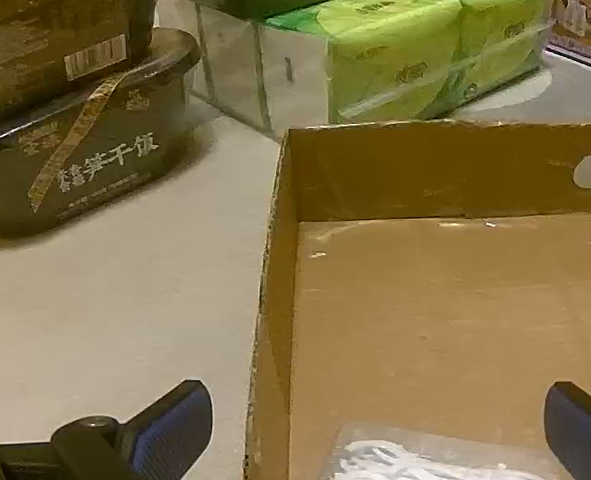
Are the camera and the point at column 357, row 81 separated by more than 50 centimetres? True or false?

false

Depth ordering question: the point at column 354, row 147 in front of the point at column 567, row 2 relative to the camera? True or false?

true

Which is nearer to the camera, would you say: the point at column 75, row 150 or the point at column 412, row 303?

the point at column 412, row 303

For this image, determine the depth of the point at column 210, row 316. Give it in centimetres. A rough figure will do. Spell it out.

thirty-one centimetres

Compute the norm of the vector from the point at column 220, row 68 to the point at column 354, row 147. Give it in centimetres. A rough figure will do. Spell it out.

eighteen centimetres

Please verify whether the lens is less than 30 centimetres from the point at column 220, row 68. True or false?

false

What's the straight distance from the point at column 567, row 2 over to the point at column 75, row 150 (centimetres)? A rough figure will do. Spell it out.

forty-six centimetres

